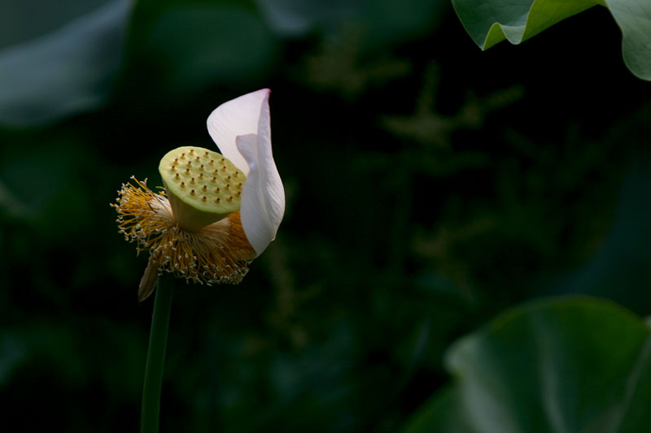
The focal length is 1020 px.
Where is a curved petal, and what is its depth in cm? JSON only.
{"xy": [260, 186], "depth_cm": 48.6}
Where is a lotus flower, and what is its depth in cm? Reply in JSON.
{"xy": [209, 201], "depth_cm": 51.6}
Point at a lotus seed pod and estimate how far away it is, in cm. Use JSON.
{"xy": [200, 186], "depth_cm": 51.2}
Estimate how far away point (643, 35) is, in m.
0.542
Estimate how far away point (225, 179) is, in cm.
53.0
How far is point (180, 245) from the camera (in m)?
0.545
